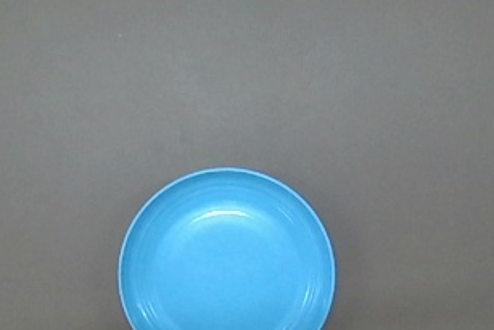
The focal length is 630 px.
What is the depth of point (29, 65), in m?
0.575
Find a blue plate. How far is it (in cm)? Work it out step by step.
Location: (226, 274)
Edge pixels: (119, 276), (333, 276)
Size in the image = 333 - 119 = 214 px
Actual size ≈ 19.5 cm
Distance from the camera = focal length * actual size / size in the image = 630 * 19.5 / 214 = 57.4 cm
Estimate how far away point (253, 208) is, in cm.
57.6
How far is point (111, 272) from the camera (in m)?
0.594
